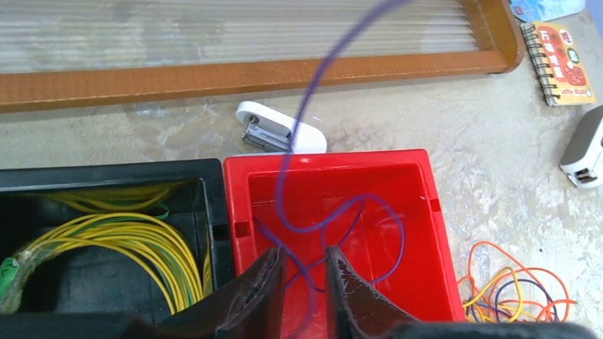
- Left or right of the claw is the small white stapler at [591, 154]? Reply in plain English.
- It's right for the small white stapler at [591, 154].
- If the hand keeps moving straight where it points, how far until the fingertips are level with the small white stapler at [591, 154] (cm)? Reply in plain English.
- Roughly 18.6 centimetres ahead of the tips.
- tcp to the orange spiral notebook at [555, 58] along the approach axis, how far
(in cm) Reply in plain English.
- Approximately 30.1 centimetres.
